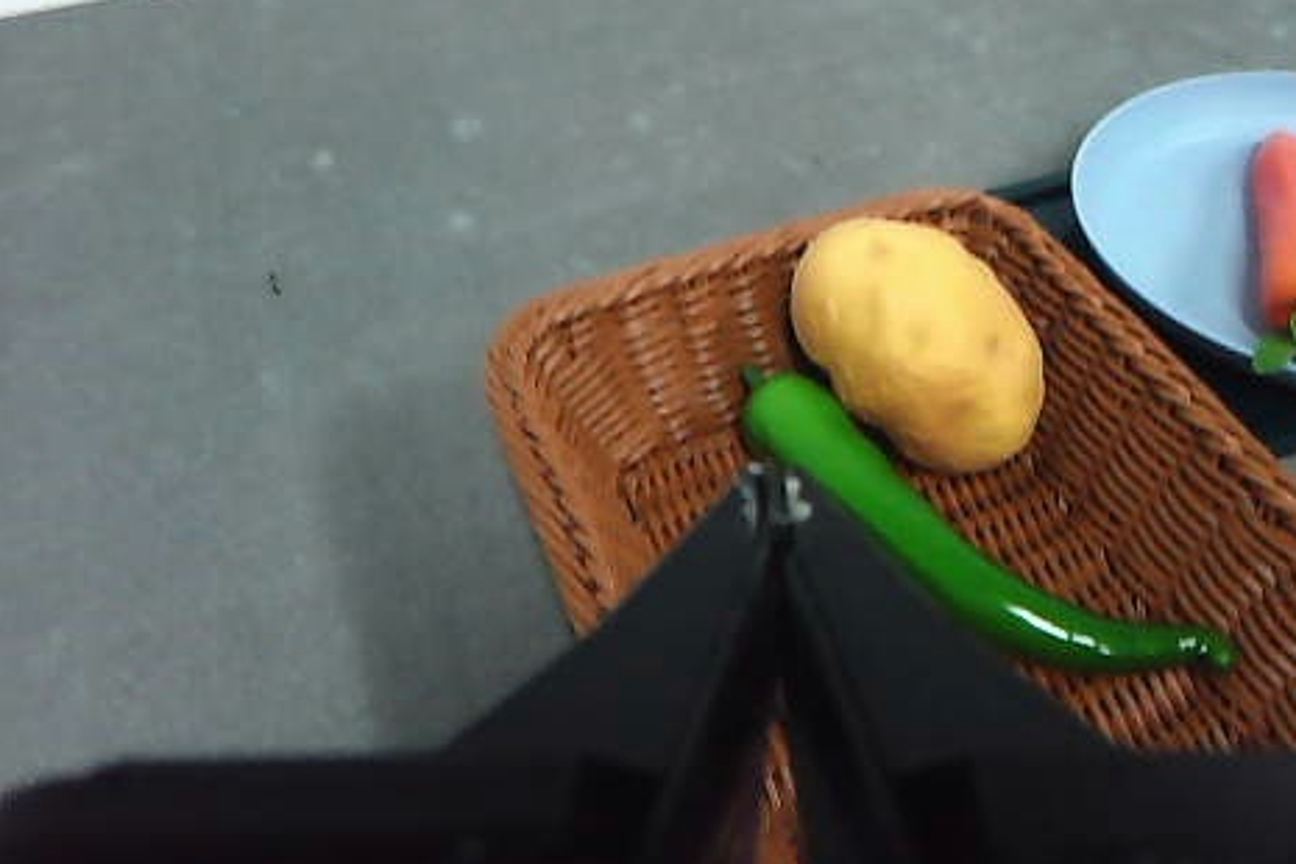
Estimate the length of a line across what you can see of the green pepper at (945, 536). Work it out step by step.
Physical size ≈ 14.0 cm
Opposite edges: (745, 413), (1153, 665)
Apparent size = √((1153 - 745)² + (665 - 413)²) = 480 px
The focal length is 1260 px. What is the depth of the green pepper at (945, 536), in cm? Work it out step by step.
Depth = focal length × physical size / apparent size = 1260 × 14.0 / 480 = 36.8 cm
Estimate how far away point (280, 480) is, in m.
0.436
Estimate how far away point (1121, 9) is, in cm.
68.0
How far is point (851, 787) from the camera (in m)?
0.085
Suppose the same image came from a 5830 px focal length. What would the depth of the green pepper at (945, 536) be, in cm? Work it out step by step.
Depth = focal length × physical size / apparent size = 5830 × 14.0 / 480 = 170.0 cm
